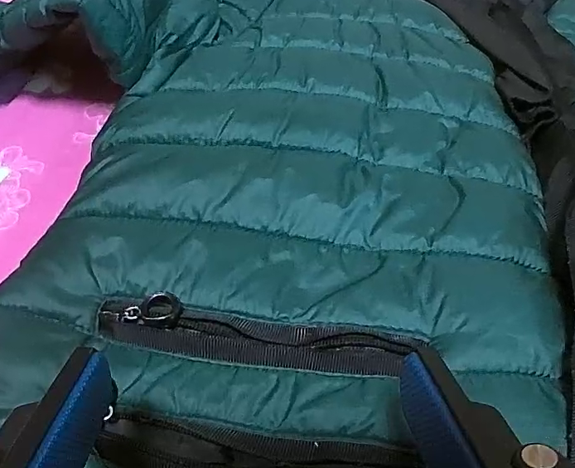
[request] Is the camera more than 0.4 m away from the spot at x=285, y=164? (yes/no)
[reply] no
